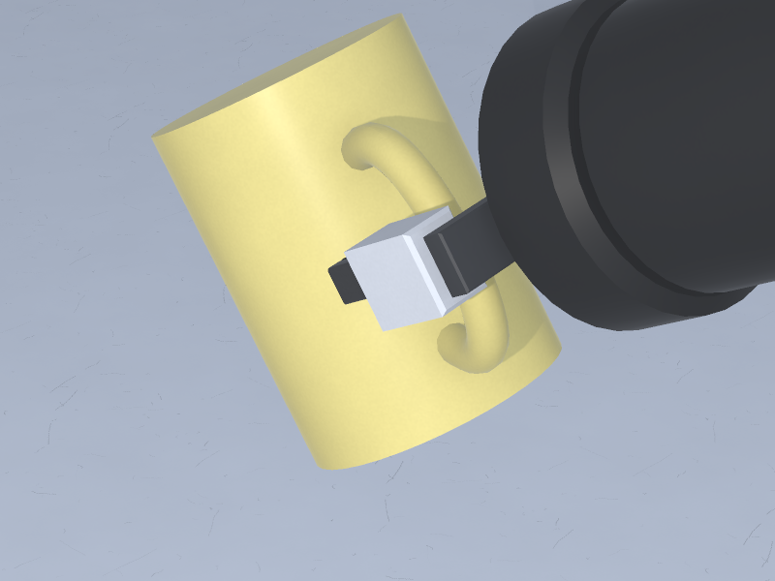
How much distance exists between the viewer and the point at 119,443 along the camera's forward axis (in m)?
1.05

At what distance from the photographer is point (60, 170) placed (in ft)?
4.47

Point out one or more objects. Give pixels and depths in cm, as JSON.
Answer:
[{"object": "mug", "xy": [318, 197], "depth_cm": 54.0}]

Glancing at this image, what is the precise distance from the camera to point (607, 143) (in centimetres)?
45.8

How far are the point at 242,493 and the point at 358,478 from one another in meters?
0.05

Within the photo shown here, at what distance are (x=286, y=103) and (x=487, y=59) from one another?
103.4 cm

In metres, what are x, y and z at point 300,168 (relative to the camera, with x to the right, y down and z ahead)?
(-0.021, -0.029, 0.539)

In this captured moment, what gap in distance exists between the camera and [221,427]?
1061mm

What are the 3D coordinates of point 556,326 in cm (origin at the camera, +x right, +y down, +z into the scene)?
(8.7, 1.9, 116.4)

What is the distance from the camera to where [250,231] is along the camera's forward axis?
54.8 cm

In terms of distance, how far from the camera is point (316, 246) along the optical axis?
1.780 ft

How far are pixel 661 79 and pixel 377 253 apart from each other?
78 millimetres

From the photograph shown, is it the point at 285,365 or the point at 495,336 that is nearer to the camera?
the point at 495,336

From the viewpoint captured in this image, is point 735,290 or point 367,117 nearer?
point 735,290

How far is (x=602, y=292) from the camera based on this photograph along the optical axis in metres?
0.48

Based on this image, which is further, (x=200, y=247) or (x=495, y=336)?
(x=200, y=247)

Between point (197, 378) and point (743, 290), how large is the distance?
64.1 centimetres

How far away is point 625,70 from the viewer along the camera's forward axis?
456 millimetres
